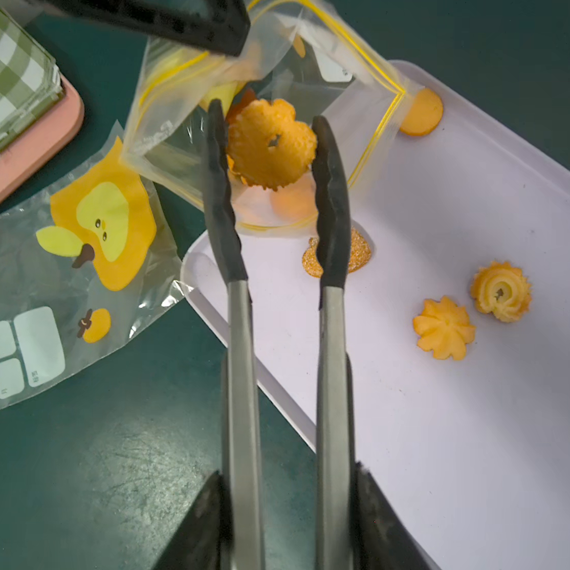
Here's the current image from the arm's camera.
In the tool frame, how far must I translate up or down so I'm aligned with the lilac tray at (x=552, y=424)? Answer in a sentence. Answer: The up/down move of the end effector in its own frame that lines it up with the lilac tray at (x=552, y=424) is 3.5 inches down.
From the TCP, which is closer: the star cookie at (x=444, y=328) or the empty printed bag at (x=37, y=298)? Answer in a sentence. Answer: The star cookie is closer.
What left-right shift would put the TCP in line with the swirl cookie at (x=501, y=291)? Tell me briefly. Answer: Should be 6.3 inches to the right.
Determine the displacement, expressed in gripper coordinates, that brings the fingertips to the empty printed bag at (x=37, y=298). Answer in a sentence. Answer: The gripper should go 8.9 inches to the left, 1.9 inches down and 8.4 inches forward.
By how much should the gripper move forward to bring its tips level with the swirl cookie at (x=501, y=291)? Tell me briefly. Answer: Close to 6.8 inches.
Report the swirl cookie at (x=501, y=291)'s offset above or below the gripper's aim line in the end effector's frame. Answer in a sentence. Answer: The up/down move of the end effector in its own frame that lines it up with the swirl cookie at (x=501, y=291) is 0.9 inches down.
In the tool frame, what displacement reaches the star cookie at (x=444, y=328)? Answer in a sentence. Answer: In the gripper frame, the offset from the fingertips to the star cookie at (x=444, y=328) is 4.4 inches to the right, 1.6 inches down and 6.0 inches forward.
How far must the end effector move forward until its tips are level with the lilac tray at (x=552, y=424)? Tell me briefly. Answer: The lilac tray: 4.5 inches.
